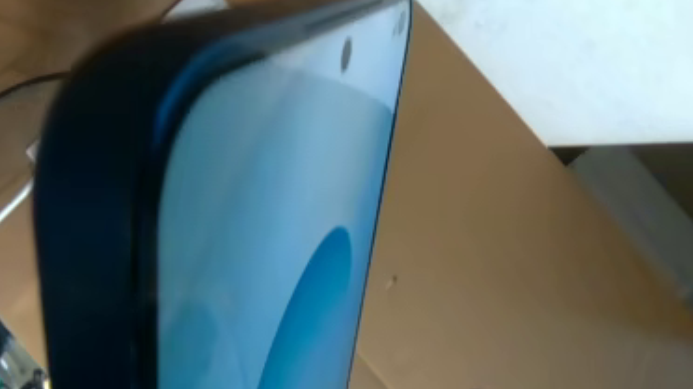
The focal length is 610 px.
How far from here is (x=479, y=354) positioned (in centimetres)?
91.3

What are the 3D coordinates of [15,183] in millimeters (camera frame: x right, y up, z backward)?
(-300, 10, -530)

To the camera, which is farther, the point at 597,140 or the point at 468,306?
the point at 468,306

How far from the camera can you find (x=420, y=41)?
35.81 inches

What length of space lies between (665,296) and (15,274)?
0.923 meters

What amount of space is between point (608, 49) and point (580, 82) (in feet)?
0.352

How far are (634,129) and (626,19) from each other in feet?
0.564

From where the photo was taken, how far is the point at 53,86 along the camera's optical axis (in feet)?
1.414

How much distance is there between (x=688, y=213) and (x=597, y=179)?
15.1cm

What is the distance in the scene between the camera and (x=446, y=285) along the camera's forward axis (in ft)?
3.004

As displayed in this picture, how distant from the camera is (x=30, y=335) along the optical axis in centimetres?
95.8

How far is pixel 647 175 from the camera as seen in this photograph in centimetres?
98.1

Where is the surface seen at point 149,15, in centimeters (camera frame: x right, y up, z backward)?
(-15.0, 13.6, -45.7)

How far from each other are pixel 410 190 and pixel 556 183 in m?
0.210

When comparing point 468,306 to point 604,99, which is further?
point 468,306

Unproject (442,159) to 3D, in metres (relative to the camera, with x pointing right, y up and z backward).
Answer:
(0.140, 0.052, -0.912)

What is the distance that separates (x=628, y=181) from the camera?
98.0 centimetres

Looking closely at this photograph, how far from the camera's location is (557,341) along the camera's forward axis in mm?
903

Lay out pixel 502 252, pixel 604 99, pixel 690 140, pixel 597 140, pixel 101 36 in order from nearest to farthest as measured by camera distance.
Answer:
pixel 101 36, pixel 690 140, pixel 604 99, pixel 597 140, pixel 502 252

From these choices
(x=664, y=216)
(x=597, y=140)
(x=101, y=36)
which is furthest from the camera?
(x=664, y=216)

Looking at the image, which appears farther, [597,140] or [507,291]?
[507,291]

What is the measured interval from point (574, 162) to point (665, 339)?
11.57 inches

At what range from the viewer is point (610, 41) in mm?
509
